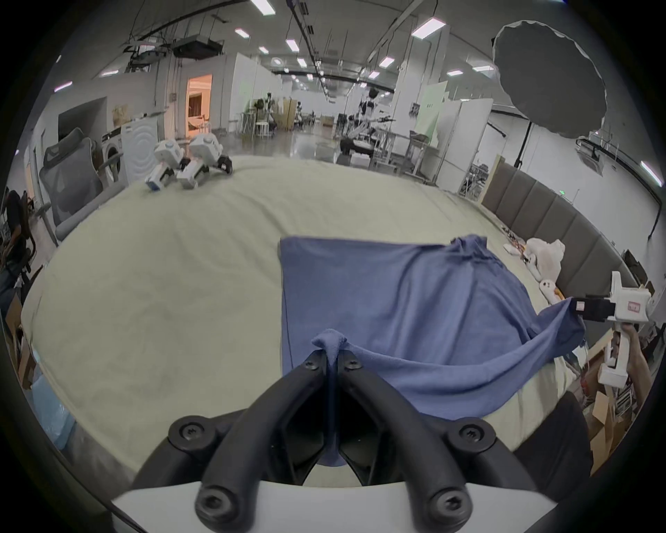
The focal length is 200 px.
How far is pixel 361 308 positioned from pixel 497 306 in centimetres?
33.9

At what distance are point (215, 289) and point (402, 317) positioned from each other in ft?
0.933

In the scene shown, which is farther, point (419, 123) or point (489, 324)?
point (419, 123)

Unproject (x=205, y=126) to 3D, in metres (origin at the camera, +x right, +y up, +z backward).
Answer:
(-4.163, 4.592, -4.401)

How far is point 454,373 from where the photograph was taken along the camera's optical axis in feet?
0.670

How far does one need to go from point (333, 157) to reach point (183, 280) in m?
3.812

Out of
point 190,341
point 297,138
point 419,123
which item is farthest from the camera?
point 297,138

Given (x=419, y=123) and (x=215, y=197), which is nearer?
(x=215, y=197)

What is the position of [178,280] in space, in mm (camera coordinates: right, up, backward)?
(-253, -23, -257)

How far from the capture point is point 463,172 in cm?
223.0

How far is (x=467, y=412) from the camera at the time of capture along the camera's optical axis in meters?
0.163

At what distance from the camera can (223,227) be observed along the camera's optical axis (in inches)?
14.95

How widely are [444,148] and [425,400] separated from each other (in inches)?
155.26

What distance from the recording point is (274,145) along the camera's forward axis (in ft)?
12.024

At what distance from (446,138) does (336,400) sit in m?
4.035

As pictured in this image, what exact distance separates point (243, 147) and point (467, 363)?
462.6 centimetres

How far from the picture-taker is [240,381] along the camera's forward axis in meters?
0.179

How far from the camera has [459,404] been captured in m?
0.173

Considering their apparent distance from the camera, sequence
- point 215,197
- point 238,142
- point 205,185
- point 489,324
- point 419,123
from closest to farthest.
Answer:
point 489,324
point 215,197
point 205,185
point 419,123
point 238,142

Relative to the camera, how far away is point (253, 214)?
43.4 centimetres

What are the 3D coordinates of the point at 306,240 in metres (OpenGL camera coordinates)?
(-0.052, 0.051, -0.375)

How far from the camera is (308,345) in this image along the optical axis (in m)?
0.228

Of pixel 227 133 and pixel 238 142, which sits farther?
pixel 227 133
